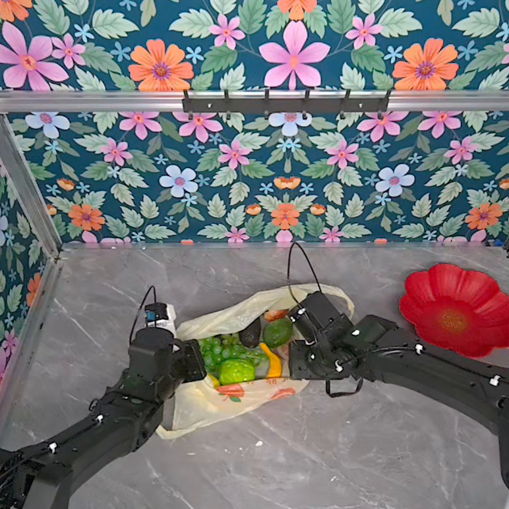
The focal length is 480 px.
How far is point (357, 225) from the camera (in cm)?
122.0
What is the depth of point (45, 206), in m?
1.173
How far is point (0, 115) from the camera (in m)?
0.970
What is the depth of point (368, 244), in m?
1.269
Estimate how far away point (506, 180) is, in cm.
112.6
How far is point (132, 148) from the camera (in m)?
1.049
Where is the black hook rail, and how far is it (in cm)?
(267, 105), 94.4 cm
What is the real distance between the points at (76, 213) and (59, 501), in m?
0.866
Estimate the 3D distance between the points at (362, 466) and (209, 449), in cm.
28.5
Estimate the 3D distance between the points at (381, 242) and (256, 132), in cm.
45.5
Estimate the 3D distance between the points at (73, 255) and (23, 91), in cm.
41.1
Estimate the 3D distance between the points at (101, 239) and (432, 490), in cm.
95.9
